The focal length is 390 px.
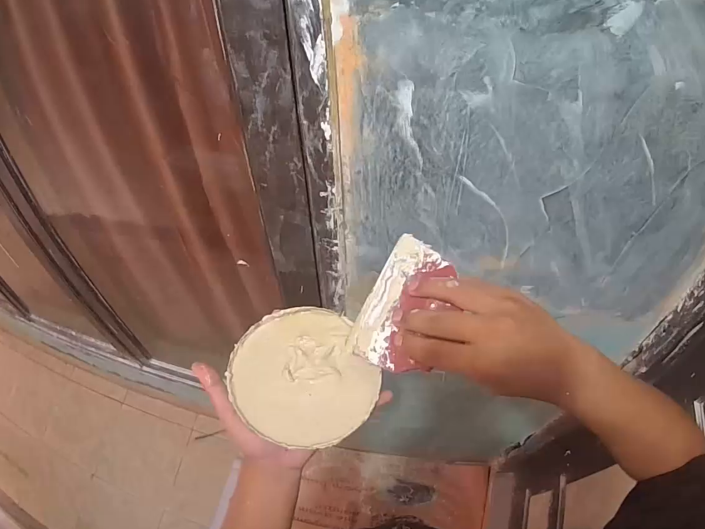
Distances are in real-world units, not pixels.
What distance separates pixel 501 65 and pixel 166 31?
0.593 meters

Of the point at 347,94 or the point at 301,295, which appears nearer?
the point at 347,94

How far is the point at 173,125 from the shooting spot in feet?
2.386

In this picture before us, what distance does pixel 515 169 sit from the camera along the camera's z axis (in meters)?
0.381

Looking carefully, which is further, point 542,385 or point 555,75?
point 555,75

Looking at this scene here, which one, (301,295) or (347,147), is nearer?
(347,147)

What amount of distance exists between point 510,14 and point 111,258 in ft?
4.002

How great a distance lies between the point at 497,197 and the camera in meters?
0.415

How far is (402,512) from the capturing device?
4.027ft

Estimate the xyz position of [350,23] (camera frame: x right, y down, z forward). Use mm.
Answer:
(2, -214, 294)

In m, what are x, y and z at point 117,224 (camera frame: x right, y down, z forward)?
(-0.694, -0.112, 0.989)

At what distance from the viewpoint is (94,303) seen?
35.58 inches

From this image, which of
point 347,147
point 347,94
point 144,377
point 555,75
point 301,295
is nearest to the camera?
point 555,75

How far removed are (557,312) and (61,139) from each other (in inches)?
45.11

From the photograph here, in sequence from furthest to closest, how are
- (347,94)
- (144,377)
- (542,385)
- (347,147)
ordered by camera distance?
(144,377) > (347,147) > (347,94) > (542,385)

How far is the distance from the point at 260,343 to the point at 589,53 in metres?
0.436

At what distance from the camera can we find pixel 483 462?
1265 millimetres

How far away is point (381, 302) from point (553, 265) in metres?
0.278

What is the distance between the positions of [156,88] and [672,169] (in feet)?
2.838

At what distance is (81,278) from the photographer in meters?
0.821

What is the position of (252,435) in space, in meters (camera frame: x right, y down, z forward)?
(-0.092, 0.164, 0.333)

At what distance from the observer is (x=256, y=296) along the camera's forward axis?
1141 mm

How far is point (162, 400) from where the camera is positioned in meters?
1.432
